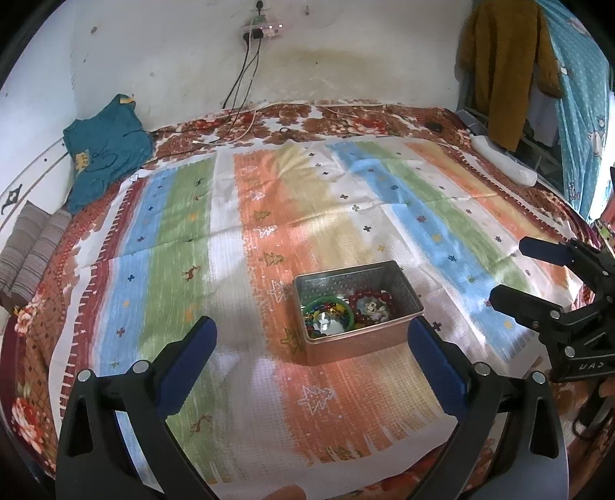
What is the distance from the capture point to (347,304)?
323 mm

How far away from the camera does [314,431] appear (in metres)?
0.197

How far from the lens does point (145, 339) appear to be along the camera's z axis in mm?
262

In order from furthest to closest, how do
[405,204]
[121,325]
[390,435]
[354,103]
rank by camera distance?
1. [354,103]
2. [405,204]
3. [121,325]
4. [390,435]

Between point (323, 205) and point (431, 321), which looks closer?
point (431, 321)

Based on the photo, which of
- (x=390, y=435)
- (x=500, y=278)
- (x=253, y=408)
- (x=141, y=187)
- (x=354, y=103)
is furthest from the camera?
(x=354, y=103)

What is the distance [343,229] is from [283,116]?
723 mm

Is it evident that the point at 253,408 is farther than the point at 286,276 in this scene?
No

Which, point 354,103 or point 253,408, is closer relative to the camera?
point 253,408

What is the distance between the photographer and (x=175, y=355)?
74mm

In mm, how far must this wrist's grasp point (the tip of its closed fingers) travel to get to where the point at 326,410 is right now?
163

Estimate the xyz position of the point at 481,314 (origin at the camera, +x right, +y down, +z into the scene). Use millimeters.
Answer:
(278, 100, 307)

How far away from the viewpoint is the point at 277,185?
1.809 ft

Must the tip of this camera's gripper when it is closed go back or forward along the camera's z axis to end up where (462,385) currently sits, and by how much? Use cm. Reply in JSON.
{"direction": "back", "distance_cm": 7.3}

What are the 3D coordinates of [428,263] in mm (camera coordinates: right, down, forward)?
(212, 18, 393)

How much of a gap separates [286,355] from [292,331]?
1.39 inches

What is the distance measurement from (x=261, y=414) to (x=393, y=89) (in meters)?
1.385

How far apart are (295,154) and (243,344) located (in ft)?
1.854

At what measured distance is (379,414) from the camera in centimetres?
20.8

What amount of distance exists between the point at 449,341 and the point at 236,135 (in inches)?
35.38

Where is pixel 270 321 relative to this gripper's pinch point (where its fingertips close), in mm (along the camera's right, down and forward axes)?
(-55, 56, 173)

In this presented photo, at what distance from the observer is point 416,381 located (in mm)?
238

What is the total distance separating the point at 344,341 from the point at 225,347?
0.150 metres

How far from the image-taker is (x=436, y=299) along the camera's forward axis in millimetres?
322

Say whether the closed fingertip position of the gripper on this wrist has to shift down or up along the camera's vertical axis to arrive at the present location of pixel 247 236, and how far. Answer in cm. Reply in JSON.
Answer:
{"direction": "up", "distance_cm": 6.5}

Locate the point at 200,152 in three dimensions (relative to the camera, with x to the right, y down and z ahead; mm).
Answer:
(-389, -355, 707)

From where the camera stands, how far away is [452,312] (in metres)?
0.301
